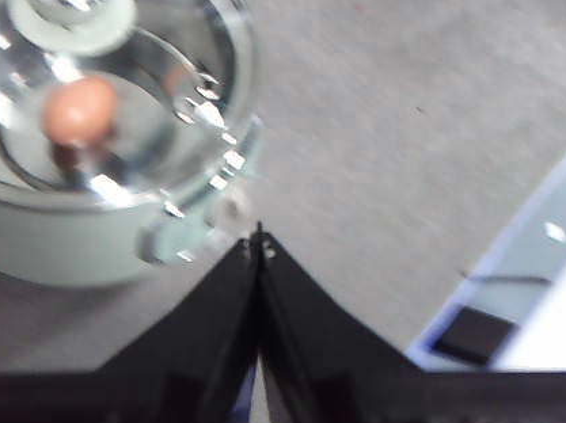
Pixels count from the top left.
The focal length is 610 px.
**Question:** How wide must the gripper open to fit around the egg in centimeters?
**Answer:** 4.7 cm

